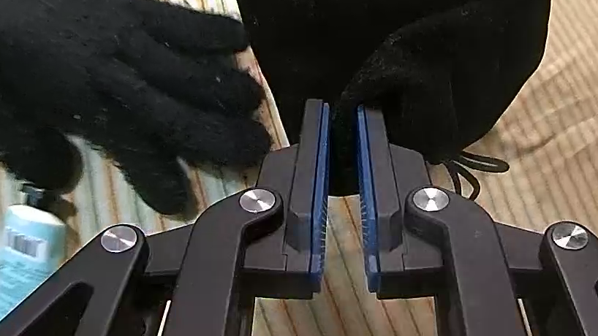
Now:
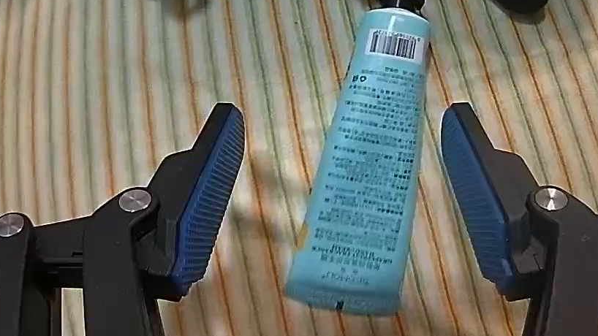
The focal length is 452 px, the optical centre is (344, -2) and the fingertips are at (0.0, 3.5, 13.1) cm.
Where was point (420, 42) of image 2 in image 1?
[43, 243]
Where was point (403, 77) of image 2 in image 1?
[28, 271]
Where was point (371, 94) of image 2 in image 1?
[8, 280]
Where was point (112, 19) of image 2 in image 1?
out of view
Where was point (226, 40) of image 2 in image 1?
out of view
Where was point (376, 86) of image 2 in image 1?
[11, 275]
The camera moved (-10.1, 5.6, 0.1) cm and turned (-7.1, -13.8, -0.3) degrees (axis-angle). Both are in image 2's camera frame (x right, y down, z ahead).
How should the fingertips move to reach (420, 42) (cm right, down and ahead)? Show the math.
In image 1: (43, 243)
Lens distortion: too large to triangulate
Estimated depth ≈ 14.8 cm
Right of the camera = (x − centre x) × depth ÷ focal length = (420 − 344) × 14.8 ÷ 452 = 2.5 cm
Down from the camera = (y − centre y) × depth ÷ focal length = (42 − (-2)) × 14.8 ÷ 452 = 1.4 cm
From the fingertips = (right, down, depth) − fingertips = (2.5, 1.4, 14.8) − (0.0, 3.5, 13.1) = (2.5, -2.1, 1.7) cm
Would closing now pinch that exact spot? no
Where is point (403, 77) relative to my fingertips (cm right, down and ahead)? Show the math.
In image 1: (28, 271)
Lens distortion: too large to triangulate
Estimated depth ≈ 14.3 cm
Right of the camera = (x − centre x) × depth ÷ focal length = (403 − 344) × 14.3 ÷ 452 = 1.9 cm
Down from the camera = (y − centre y) × depth ÷ focal length = (77 − (-2)) × 14.3 ÷ 452 = 2.5 cm
From the fingertips = (right, down, depth) − fingertips = (1.9, 2.5, 14.3) − (0.0, 3.5, 13.1) = (1.9, -1.0, 1.2) cm
Would closing now pinch that exact spot? maybe
